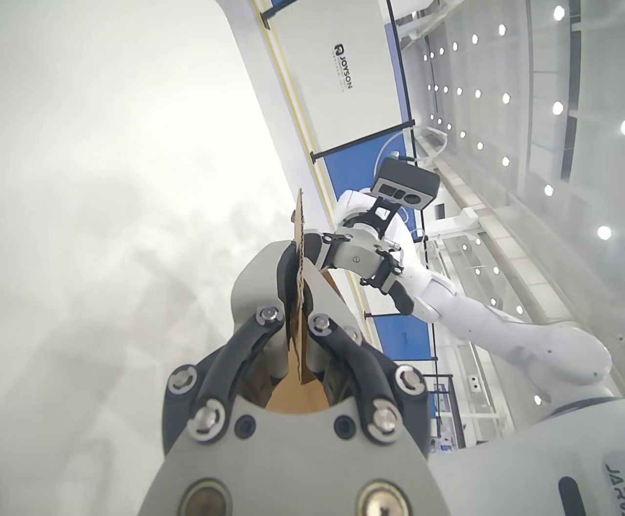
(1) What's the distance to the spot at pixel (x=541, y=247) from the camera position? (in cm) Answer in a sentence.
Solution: Relative to the camera, the spot at pixel (x=541, y=247) sits at a depth of 423.7 centimeters.
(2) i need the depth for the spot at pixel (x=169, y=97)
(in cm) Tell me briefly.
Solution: The spot at pixel (x=169, y=97) sits 27.7 centimeters from the camera.
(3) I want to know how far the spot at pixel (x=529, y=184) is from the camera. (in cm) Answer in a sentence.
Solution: The camera sees the spot at pixel (x=529, y=184) at a depth of 425.5 centimeters.
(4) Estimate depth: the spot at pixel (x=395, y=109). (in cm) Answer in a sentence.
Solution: From the viewpoint of this photo, the spot at pixel (x=395, y=109) is 233.7 centimeters away.
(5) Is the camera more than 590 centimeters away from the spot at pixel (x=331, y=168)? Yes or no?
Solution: No
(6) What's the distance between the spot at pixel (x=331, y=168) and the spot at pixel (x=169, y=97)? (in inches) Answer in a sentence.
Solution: The direct distance between the spot at pixel (x=331, y=168) and the spot at pixel (x=169, y=97) works out to 111.8 inches.
